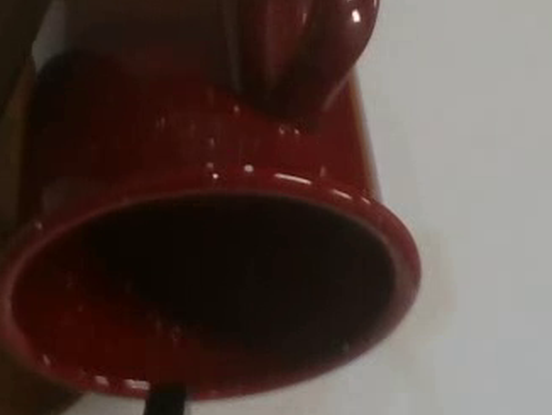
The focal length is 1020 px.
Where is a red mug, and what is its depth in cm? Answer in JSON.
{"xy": [210, 248], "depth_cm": 28.8}
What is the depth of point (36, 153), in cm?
22.8
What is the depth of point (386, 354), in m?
0.369
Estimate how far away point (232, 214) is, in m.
0.291
